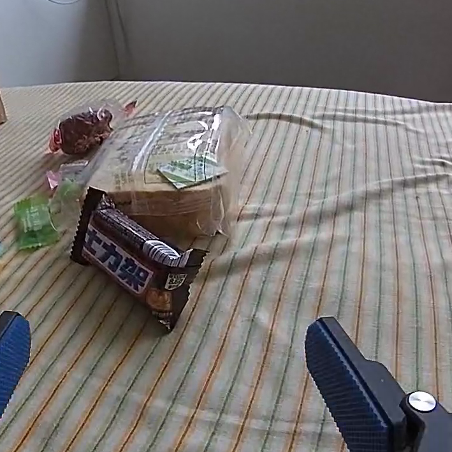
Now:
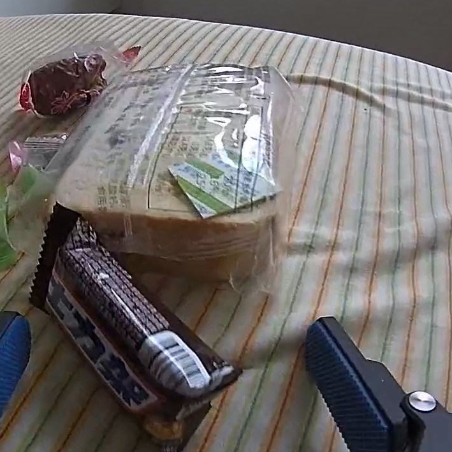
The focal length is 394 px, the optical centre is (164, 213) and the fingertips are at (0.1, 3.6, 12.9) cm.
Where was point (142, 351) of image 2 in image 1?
[143, 248]
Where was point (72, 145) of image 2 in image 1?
[94, 161]
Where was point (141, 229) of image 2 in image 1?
[141, 199]
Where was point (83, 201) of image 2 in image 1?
[105, 187]
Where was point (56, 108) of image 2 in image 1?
[78, 147]
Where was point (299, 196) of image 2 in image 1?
[250, 189]
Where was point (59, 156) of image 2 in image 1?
[85, 172]
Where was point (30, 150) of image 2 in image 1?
[64, 171]
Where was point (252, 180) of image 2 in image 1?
[210, 167]
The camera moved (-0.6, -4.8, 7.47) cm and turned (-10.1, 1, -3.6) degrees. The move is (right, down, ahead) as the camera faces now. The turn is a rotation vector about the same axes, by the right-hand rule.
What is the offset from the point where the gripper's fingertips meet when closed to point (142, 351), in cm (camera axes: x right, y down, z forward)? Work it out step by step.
Match in image 1: (143, 248)
Lens distortion: small
Without the rotation = (143, 248) rotated by (10.1, -1, 3.6) degrees = (136, 177)
Disparity in y = 177 - 351 = -174 px
Pixels from centre = 177 - 213 = -36 px
Depth = (focal length * move down - pixels from centre * move ahead) / disparity = (394 * (-4.8) - (-36) * 7.47) / (-174) = (-1891.2 - (-268.92)) / (-174) = -1622.28 / (-174) = 9.3 cm
Right of the camera: about -0.6 cm
Down from the camera: about 3.4 cm
From the fingertips = (right, down, depth) - fingertips = (-0.6, 3.4, 9.3) - (0.1, 3.6, 12.9) = (-0.7, -0.2, -3.6) cm
Between the fingers? maybe
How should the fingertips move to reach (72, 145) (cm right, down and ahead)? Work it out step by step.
Match in image 1: (94, 161)
Lens distortion: small
Without the rotation = (94, 161) rotated by (10.1, -1, 3.6) degrees = (90, 83)
Disparity in y = 83 - 145 = -62 px
Pixels from centre = 83 - 213 = -130 px
Depth = (focal length * move down - pixels from centre * move ahead) / disparity = (394 * (-4.8) - (-130) * 7.47) / (-62) = (-1891.2 - (-971.1)) / (-62) = -920.1 / (-62) = 14.8 cm
Right of the camera: about -3.6 cm
Down from the camera: about -2.6 cm
From the fingertips = (right, down, depth) - fingertips = (-3.6, -2.6, 14.8) - (0.1, 3.6, 12.9) = (-3.7, -6.2, 1.9) cm
Between the fingers? no
